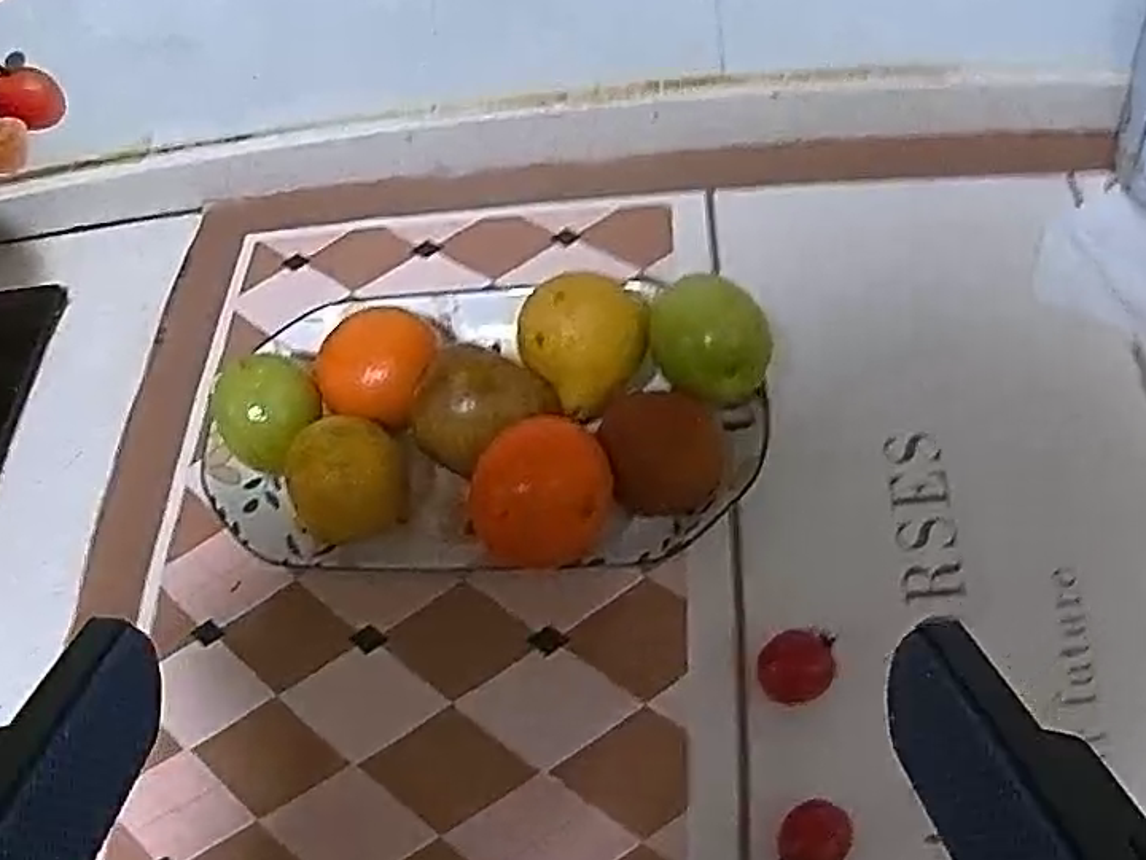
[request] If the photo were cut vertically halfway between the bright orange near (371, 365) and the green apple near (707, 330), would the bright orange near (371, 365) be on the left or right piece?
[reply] left
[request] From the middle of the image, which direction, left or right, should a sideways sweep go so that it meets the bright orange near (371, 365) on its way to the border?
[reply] left
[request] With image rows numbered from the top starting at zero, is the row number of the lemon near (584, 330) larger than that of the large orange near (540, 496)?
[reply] no
